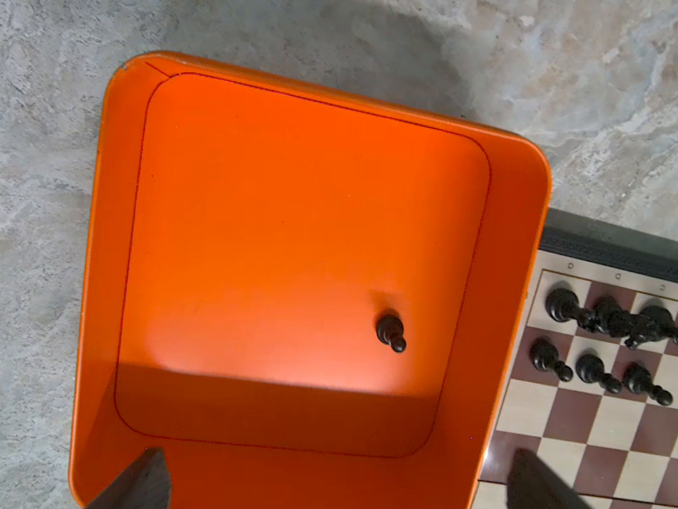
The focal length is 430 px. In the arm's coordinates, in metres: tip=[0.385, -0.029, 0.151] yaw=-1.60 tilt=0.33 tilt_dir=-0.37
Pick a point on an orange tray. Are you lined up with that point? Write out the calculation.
Orange tray: pixel (518, 242)
Going straight down, the gripper lands at: (303, 283)
Gap right in the image ≈ 0.098 m
Gap up in the image ≈ 0.027 m
Image right, in the arm's axes = (cos(yaw), sin(yaw)) = (cos(-1.60), sin(-1.60)) = (-0.029, -1.000)
Image up, in the arm's axes = (-sin(yaw), cos(yaw)) = (1.000, -0.029)
Move = gap right × image right + gap up × image up = 0.098 × (-0.029, -1.000) + 0.027 × (1.000, -0.029) = (0.024, -0.099) m
Target = tip + move = (0.385, -0.029) + (0.024, -0.099) = (0.409, -0.128) m
Distance to move = √(0.024² + (-0.099)²) = 0.102 m
Lined up (within 0.02 m)? 0.102 ≥ 0.02, so no
